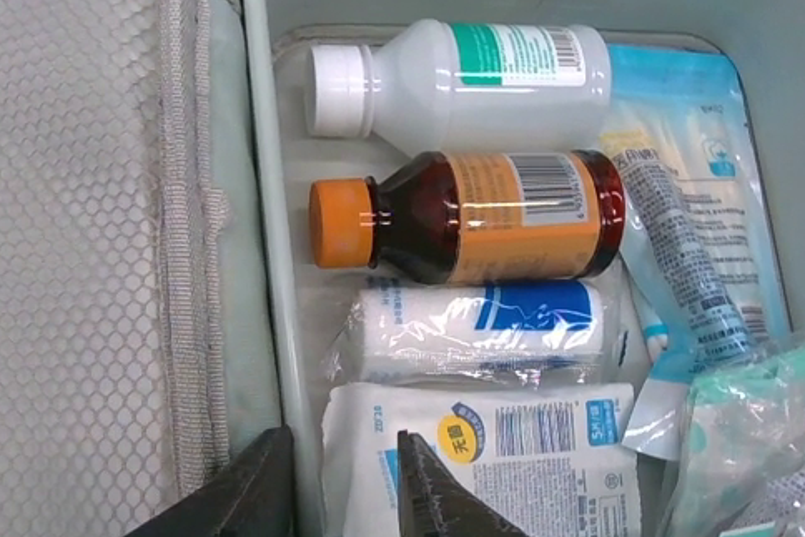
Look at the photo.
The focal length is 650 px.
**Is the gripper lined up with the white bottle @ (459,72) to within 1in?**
no

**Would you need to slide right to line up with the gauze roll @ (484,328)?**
yes

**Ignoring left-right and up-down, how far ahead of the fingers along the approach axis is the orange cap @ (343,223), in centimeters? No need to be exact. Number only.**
8

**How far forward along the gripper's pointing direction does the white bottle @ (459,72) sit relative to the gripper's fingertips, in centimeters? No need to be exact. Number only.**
12

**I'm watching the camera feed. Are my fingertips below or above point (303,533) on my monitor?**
above

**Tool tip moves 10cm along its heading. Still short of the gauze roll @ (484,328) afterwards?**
no

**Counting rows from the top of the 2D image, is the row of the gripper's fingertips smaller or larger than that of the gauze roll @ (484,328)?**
larger

